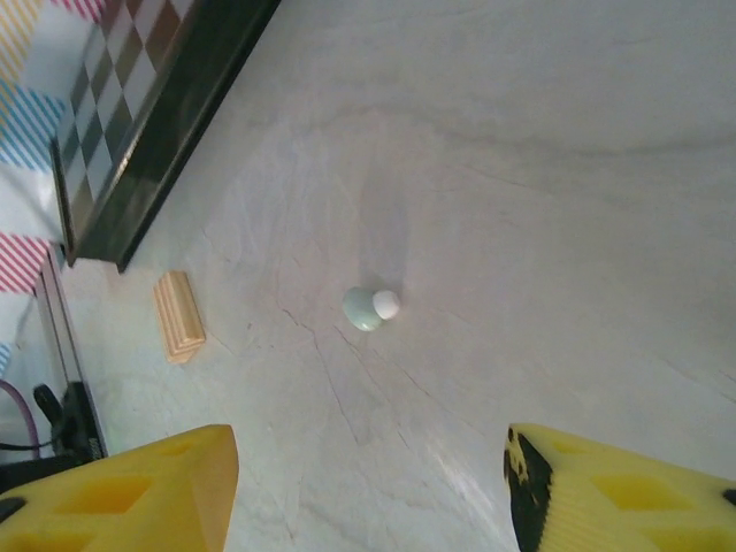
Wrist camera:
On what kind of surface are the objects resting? A pale, marble-patterned surface
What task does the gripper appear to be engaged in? The open gripper appears to be positioned to pick up small objects from the surface.
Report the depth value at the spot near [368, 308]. approximately 198 millimeters
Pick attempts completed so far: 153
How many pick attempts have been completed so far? A total of 153 pick attempts have been completed so far.
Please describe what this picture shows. Two yellow gripper fingers are visible above a pale, veined surface holding a small pale green item touching a small white one, a striped wooden block, and a dark-edged object with a diamond-checked pattern beside colourful striped material.
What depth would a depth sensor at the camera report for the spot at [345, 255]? approximately 226 millimeters
